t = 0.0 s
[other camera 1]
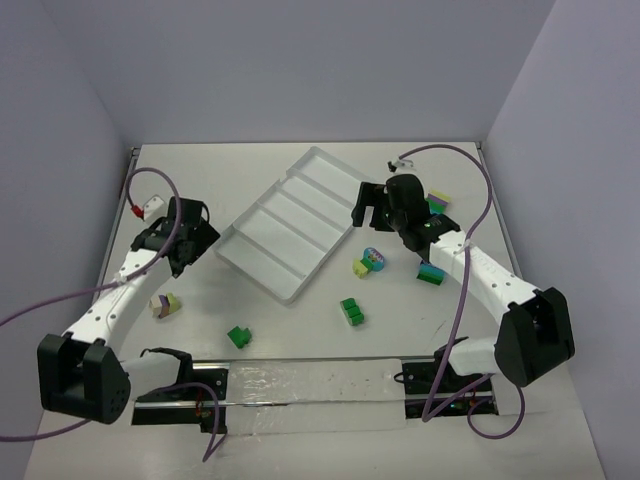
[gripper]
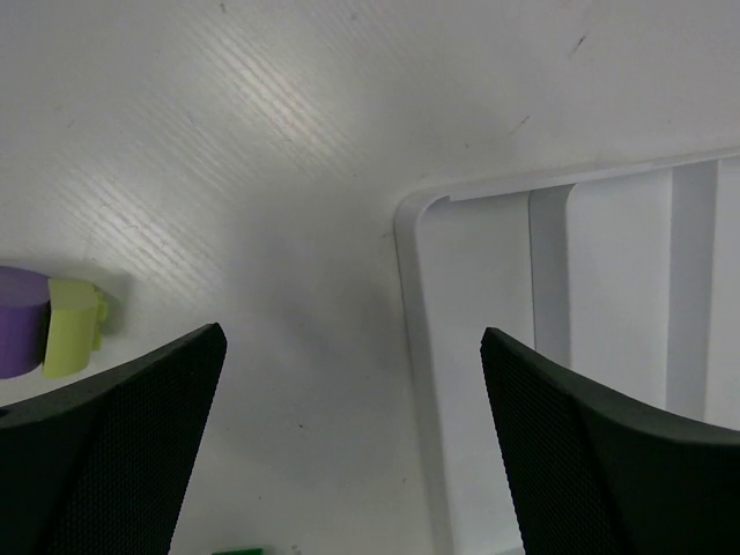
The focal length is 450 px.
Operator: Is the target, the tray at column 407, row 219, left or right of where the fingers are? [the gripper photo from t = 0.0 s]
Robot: right
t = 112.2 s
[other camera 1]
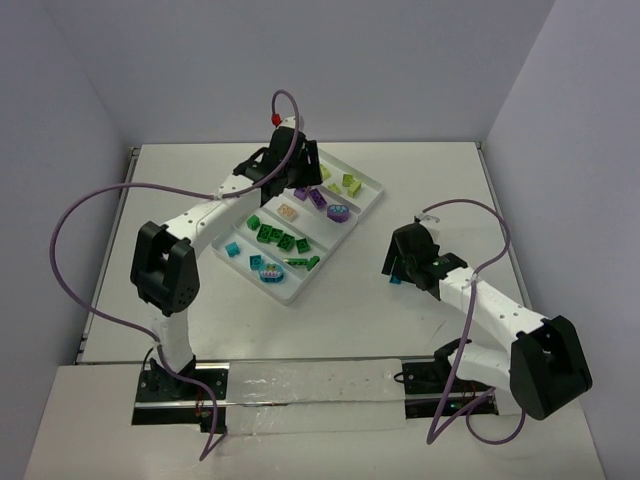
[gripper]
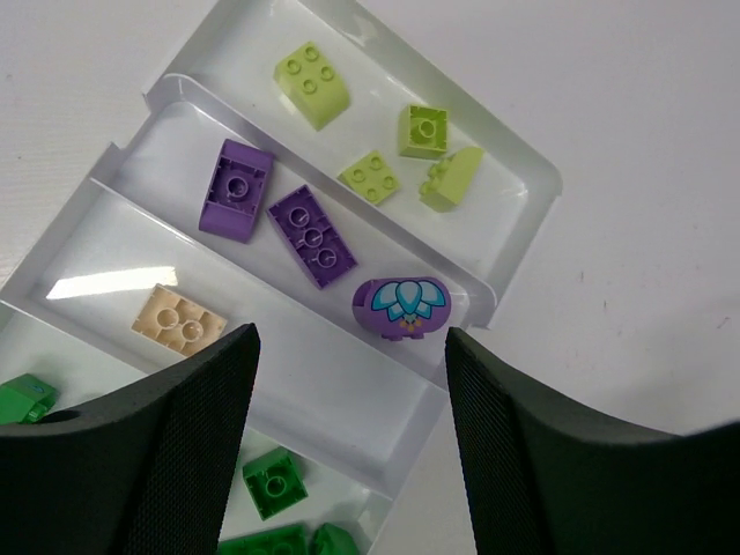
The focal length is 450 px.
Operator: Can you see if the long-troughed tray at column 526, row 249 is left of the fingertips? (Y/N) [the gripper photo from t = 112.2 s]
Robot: N
